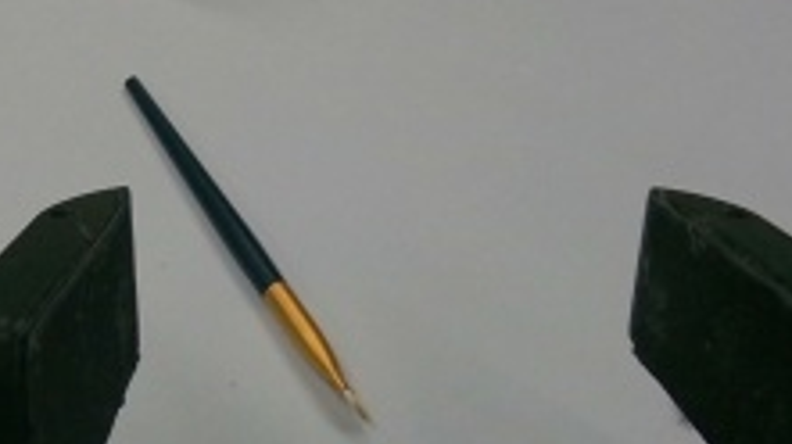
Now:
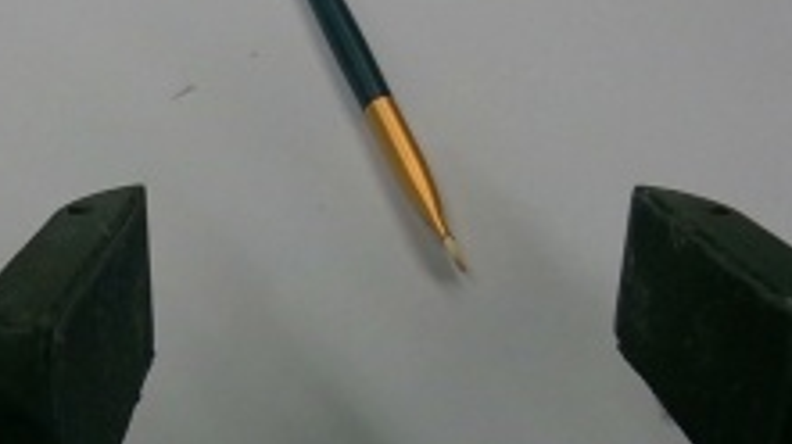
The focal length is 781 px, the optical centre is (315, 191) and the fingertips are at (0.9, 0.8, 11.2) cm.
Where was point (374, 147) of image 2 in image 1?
[273, 324]
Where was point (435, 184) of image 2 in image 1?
[330, 347]
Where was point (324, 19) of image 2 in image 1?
[219, 226]
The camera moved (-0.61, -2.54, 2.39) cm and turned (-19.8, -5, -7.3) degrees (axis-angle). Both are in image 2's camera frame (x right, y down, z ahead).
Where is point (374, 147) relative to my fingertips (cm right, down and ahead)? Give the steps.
Same point in image 1: (273, 324)
Lens distortion: small
Corrected for the turn = (273, 324) rotated by (19.8, 5, 7.3) degrees = (342, 50)
Disparity in y = 50 - 147 = -97 px
Pixels from centre = 50 - 191 = -141 px
Depth = (focal length * move down - pixels from centre * move ahead) / disparity = (781 * (-2.54) - (-141) * 2.39) / (-97) = (-1983.74 - (-336.99)) / (-97) = -1646.75 / (-97) = 17.0 cm
Right of the camera = (x - centre x) * depth / focal length = (374 - 315) * 17.0 / 781 = 1.3 cm
Down from the camera = (y - centre y) * depth / focal length = (147 - 191) * 17.0 / 781 = -1.0 cm
Offset = (right, down, depth) - fingertips = (1.3, -1.0, 17.0) - (0.9, 0.8, 11.2) = (0.4, -1.8, 5.8) cm
If I closed now, would that point be between the fingertips? no
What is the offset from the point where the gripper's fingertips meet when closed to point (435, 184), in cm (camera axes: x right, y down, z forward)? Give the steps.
Same point in image 1: (330, 347)
Lens distortion: small
Corrected for the turn = (330, 347) rotated by (19.8, 5, 7.3) degrees = (396, 80)
Disparity in y = 80 - 184 = -104 px
Pixels from centre = 80 - 191 = -111 px
Depth = (focal length * move down - pixels from centre * move ahead) / disparity = (781 * (-2.54) - (-111) * 2.39) / (-104) = (-1983.74 - (-265.29)) / (-104) = -1718.45 / (-104) = 16.5 cm
Right of the camera = (x - centre x) * depth / focal length = (435 - 315) * 16.5 / 781 = 2.5 cm
Down from the camera = (y - centre y) * depth / focal length = (184 - 191) * 16.5 / 781 = -0.1 cm
Offset = (right, down, depth) - fingertips = (2.5, -0.1, 16.5) - (0.9, 0.8, 11.2) = (1.6, -0.9, 5.3) cm
If I closed now, would that point be between the fingertips? no
